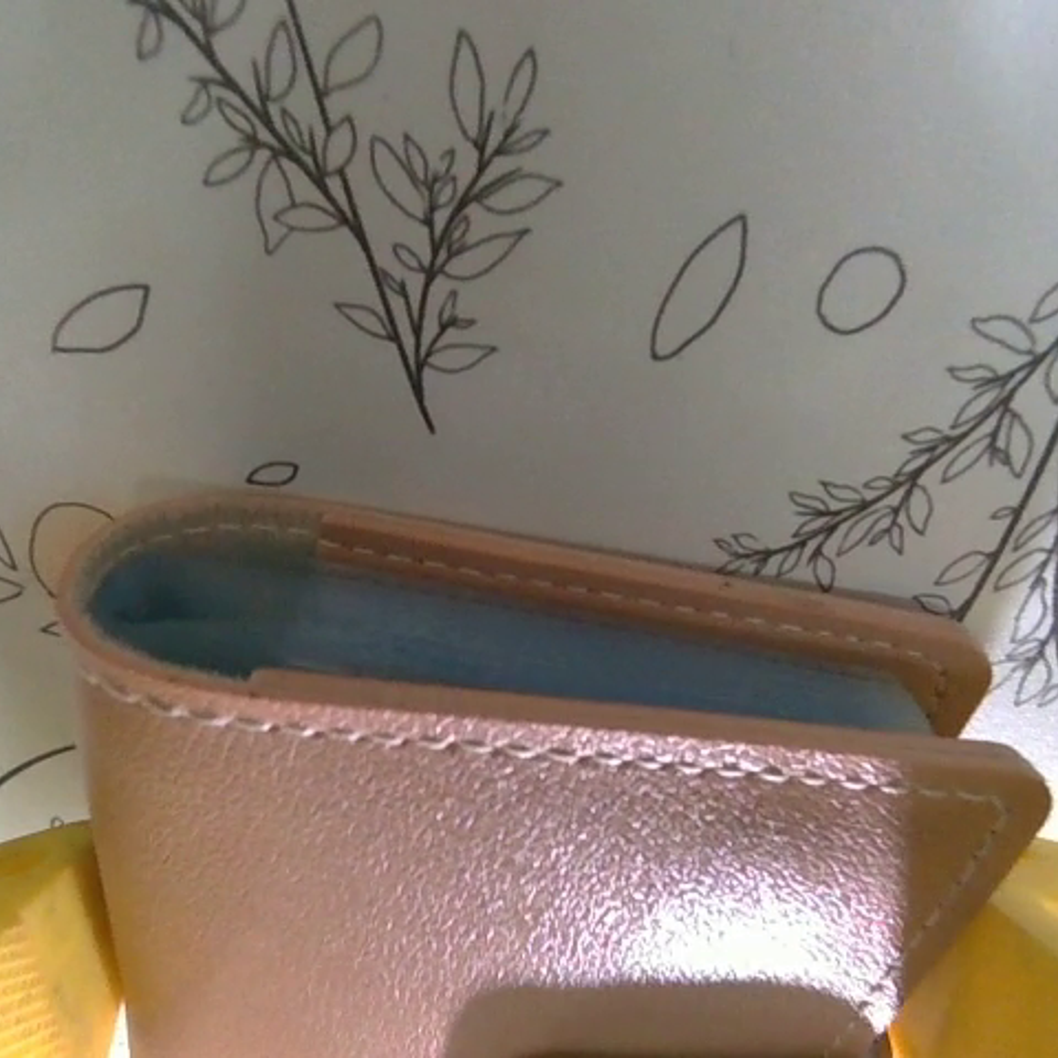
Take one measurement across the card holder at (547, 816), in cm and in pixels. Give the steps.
True size ~ 7.1 cm
Edges: (87, 773), (1037, 773)
Size in pixels = 1037 - 87 = 950 px
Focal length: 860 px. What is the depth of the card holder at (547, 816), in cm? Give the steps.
Depth = focal length * true size / size in pixels = 860 * 7.1 / 950 = 6.4 cm
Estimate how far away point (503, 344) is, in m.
0.07
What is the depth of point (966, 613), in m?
0.07
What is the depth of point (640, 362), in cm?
6.4
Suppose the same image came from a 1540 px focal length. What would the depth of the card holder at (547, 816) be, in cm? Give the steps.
Depth = focal length * true size / size in pixels = 1540 * 7.1 / 950 = 11.5 cm
